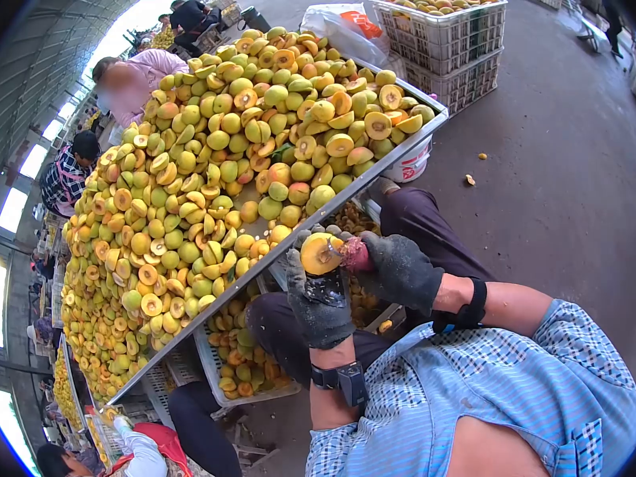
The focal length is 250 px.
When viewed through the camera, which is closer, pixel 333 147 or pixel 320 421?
pixel 320 421

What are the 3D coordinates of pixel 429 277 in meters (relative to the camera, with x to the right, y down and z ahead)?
(0.138, 0.049, 0.279)

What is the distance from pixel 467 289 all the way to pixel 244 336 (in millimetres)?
637

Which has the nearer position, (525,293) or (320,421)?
(525,293)

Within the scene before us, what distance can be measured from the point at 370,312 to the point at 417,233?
35.5 cm

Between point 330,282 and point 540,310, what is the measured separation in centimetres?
30.8

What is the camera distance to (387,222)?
0.472 meters

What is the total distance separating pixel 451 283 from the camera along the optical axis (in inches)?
10.78

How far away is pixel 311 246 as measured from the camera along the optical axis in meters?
0.325

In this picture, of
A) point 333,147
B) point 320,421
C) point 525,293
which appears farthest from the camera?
point 333,147

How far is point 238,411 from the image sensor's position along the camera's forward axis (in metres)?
0.830

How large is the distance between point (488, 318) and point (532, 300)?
0.073 m

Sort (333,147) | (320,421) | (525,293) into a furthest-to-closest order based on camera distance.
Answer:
(333,147)
(320,421)
(525,293)

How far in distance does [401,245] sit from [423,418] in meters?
0.206

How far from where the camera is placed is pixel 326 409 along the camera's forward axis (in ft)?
1.006

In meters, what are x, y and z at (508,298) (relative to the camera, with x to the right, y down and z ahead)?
(0.244, 0.077, 0.237)

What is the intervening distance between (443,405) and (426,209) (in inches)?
13.93

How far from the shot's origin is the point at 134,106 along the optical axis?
2.967ft

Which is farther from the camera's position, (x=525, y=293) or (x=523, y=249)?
(x=523, y=249)

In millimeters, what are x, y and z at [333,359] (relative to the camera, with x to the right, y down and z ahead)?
(21, 168, 311)

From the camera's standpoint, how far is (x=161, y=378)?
951 millimetres

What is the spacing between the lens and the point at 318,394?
313mm

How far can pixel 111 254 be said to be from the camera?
1.762ft
